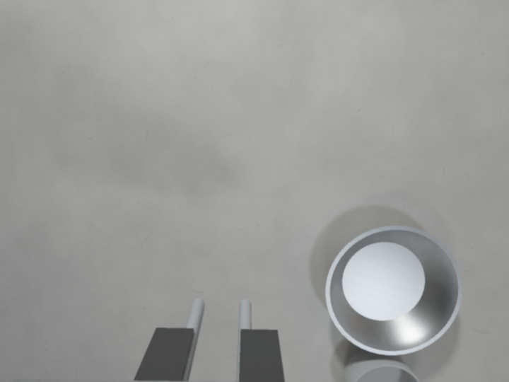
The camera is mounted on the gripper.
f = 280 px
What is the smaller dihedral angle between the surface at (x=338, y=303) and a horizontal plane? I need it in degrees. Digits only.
49
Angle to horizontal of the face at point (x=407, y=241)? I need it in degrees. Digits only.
46
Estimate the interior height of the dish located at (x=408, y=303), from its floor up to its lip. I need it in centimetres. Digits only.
2
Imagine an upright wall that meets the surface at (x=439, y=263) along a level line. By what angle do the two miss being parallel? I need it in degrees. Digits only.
39
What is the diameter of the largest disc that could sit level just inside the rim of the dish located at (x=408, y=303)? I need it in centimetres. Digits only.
9
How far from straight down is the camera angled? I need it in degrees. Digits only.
6
